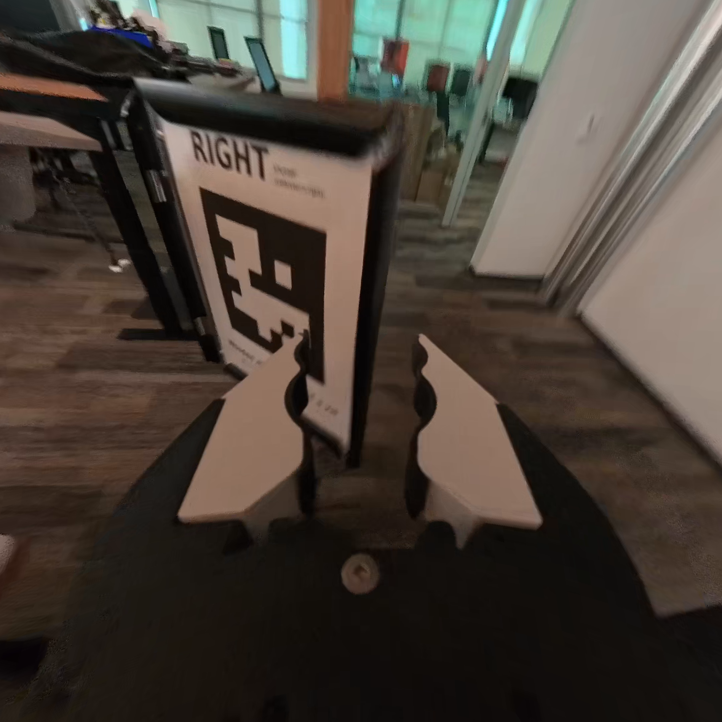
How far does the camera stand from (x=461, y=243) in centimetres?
306.8

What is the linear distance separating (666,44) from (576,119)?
1.492 feet

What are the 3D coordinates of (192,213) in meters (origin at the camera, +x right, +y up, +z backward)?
(-0.159, 0.140, -0.292)

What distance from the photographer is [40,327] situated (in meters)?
1.660

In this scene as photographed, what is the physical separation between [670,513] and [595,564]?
185.8 centimetres

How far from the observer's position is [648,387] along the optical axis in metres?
1.776

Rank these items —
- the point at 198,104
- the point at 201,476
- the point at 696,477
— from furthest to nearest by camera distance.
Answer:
the point at 696,477, the point at 198,104, the point at 201,476

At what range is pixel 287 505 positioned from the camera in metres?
0.070

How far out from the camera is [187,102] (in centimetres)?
22.2

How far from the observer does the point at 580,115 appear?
5.968ft

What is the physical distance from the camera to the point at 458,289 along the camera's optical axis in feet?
7.891

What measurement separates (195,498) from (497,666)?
60 mm

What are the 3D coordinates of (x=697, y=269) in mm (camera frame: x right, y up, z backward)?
(1716, 468, -1553)

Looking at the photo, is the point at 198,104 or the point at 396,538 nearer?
the point at 198,104

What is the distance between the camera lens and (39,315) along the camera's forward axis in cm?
172.1

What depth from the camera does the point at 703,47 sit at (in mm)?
1436

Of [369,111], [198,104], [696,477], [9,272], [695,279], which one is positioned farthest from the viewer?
[9,272]

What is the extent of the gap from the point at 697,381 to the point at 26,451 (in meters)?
3.030

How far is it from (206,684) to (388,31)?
7.054 meters

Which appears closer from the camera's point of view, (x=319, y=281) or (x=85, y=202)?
(x=319, y=281)

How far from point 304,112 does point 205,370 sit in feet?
5.250

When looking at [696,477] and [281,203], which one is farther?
[696,477]

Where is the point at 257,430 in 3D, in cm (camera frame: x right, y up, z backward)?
(-2.7, -1.8, -8.2)
